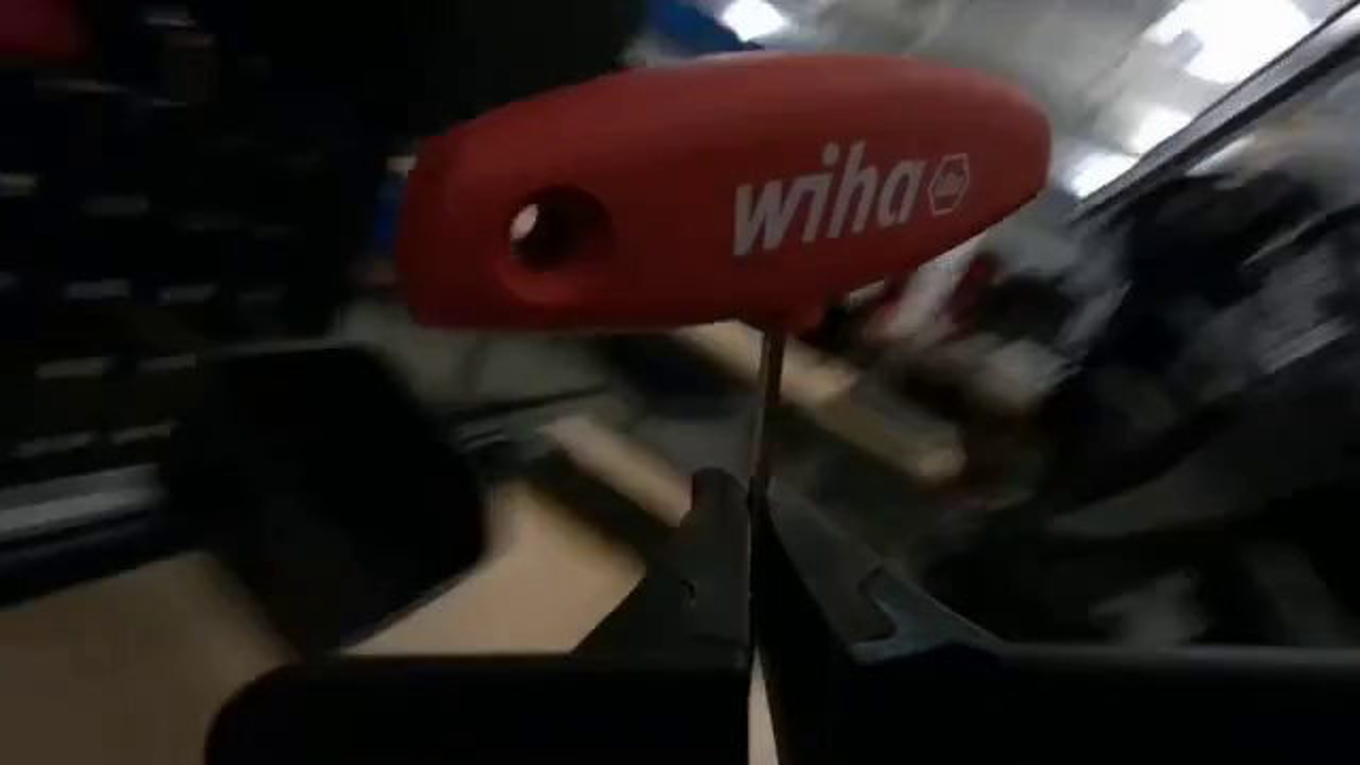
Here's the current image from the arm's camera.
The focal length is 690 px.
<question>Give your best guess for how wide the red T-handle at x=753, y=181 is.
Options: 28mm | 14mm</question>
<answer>28mm</answer>
